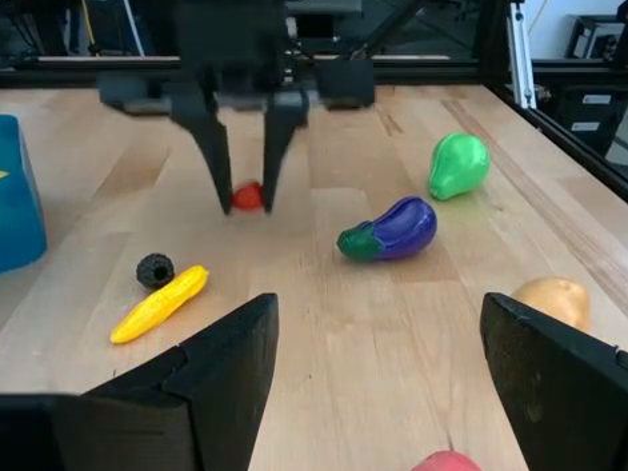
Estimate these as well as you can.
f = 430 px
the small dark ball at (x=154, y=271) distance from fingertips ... 19.7 centimeters
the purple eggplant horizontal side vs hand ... Right
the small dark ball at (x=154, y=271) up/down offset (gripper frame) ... 5.3 centimeters down
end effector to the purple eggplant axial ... 17.3 centimeters
